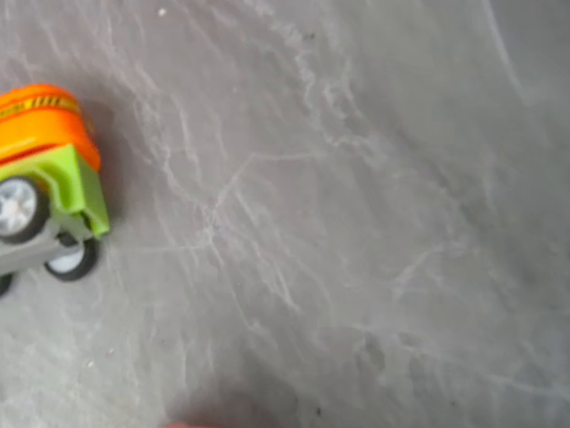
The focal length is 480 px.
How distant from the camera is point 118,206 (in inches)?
4.62

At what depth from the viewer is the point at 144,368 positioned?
11.1 cm

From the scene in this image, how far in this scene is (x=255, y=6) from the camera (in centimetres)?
13.1

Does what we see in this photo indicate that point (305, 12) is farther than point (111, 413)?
Yes

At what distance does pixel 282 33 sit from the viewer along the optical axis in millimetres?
130

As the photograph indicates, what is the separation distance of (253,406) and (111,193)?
60 mm

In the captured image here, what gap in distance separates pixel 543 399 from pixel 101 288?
10.4 cm

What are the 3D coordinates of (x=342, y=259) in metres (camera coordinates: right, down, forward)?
(0.012, 0.010, 0.120)

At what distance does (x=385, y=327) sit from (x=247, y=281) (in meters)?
0.033

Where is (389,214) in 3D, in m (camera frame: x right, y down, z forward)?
(0.023, 0.000, 0.123)

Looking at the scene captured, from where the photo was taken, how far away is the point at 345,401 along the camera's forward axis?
0.373 ft

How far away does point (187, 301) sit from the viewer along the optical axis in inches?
4.51

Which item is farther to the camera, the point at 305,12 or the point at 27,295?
the point at 305,12

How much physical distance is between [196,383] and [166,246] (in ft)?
0.105

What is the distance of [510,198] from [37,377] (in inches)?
4.75

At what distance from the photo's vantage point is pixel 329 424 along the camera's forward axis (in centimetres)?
11.3

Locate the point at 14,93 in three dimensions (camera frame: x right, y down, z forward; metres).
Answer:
(-0.059, -0.024, 0.096)

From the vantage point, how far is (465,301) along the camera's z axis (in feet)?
0.396

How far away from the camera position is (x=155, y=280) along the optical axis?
11.5 cm

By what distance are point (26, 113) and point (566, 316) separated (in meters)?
0.126
